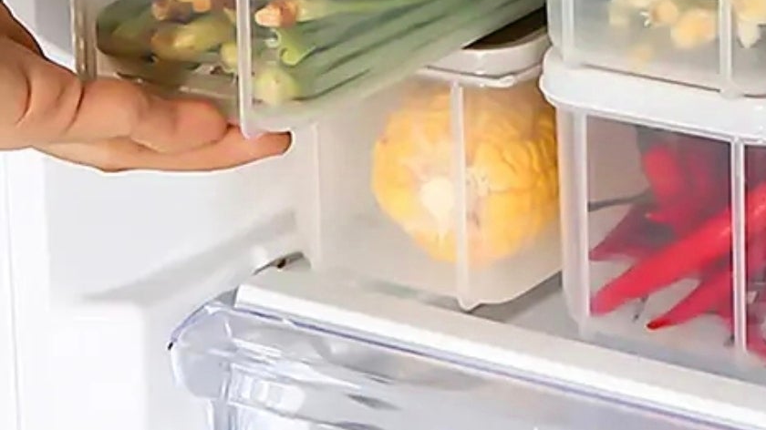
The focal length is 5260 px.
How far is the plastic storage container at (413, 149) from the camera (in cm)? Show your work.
Endpoints: (501, 30), (501, 304)
Actual size ≈ 9.3 cm
Size in the image = 304 - 30 = 274 px
Depth = focal length * actual size / size in the image = 5260 * 9.3 / 274 = 178.5 cm
